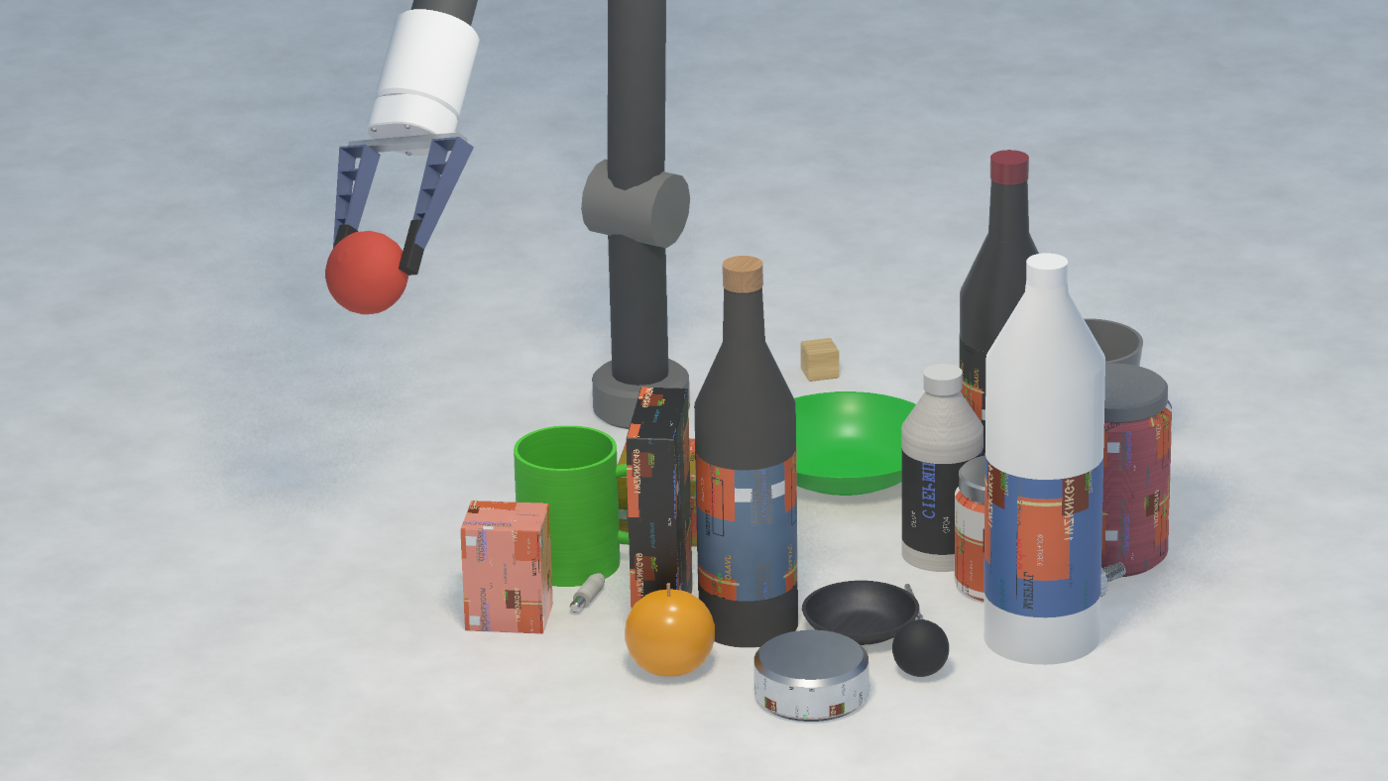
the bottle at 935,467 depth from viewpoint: 11.6 ft
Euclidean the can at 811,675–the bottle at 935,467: 0.8 ft
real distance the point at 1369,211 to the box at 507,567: 3.6 ft
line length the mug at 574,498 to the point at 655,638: 0.6 ft
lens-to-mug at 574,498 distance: 11.6 ft
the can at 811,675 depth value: 11.0 ft
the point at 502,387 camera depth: 12.8 ft
